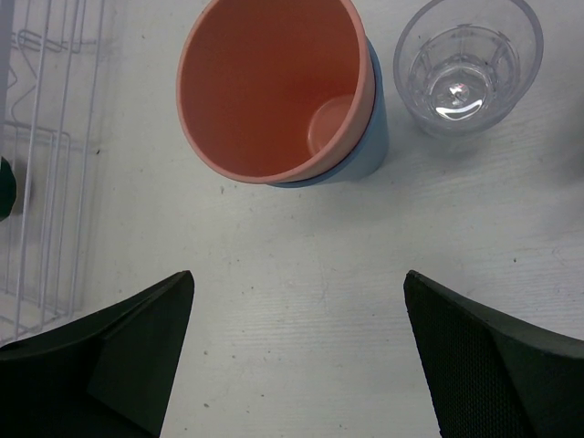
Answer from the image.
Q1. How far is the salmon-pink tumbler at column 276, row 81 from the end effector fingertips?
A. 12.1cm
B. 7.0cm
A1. A.

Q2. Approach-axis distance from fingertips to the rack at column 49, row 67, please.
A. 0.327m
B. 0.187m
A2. A.

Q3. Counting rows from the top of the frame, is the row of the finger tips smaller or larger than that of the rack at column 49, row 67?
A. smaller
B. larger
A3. B.

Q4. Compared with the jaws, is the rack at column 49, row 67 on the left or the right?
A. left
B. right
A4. A.

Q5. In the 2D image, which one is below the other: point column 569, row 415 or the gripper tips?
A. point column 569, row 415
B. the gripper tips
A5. A.

